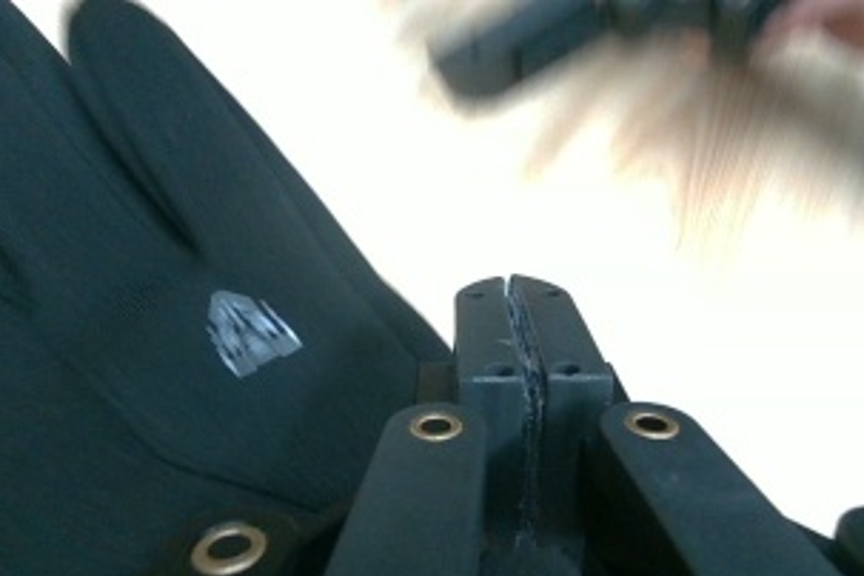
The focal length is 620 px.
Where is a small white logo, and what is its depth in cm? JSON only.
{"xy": [252, 337], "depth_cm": 13.8}
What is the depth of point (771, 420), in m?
0.181
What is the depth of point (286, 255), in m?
0.146
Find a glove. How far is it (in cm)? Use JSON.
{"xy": [144, 346], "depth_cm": 12.9}
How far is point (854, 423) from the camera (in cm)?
19.3
